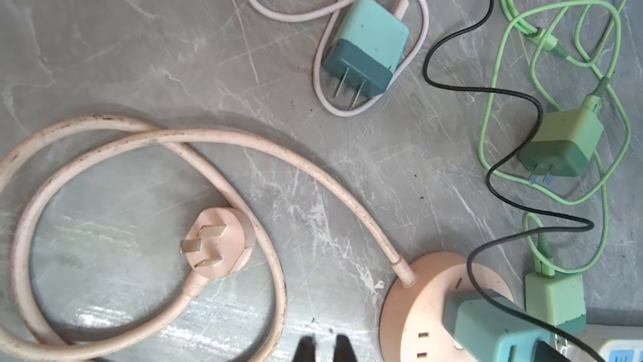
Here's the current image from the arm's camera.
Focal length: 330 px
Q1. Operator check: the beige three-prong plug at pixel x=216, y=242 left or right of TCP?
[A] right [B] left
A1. B

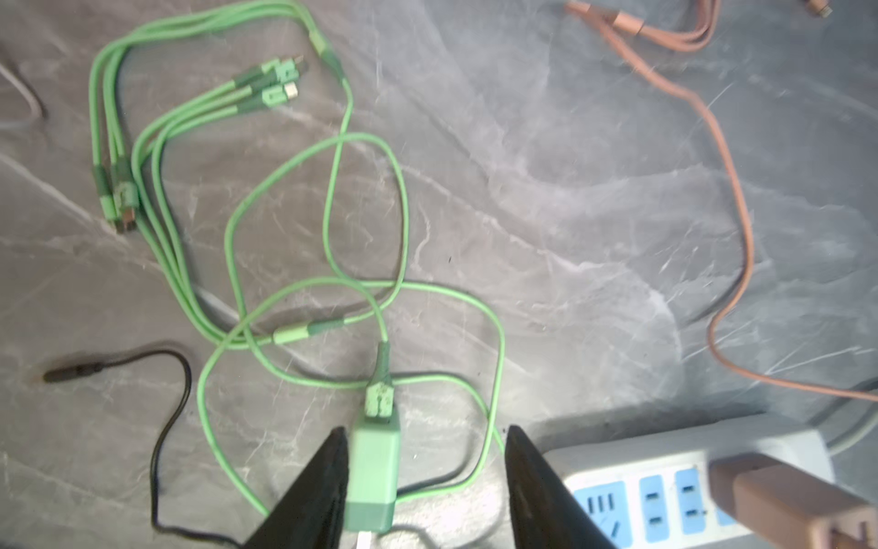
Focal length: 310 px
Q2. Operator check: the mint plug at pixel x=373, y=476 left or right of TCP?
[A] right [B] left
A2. B

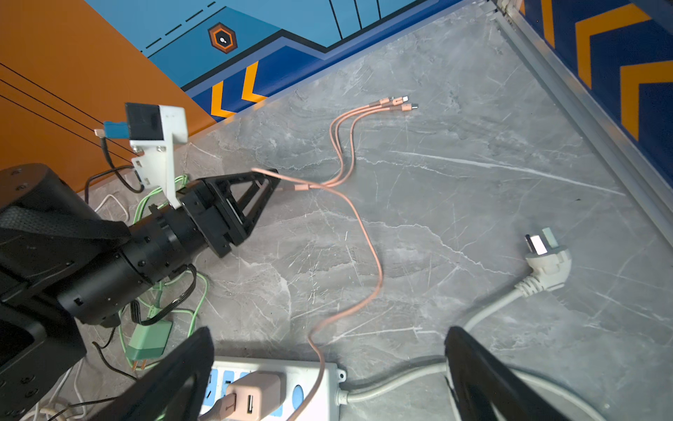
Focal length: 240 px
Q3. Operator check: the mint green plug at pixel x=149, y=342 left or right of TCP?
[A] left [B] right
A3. A

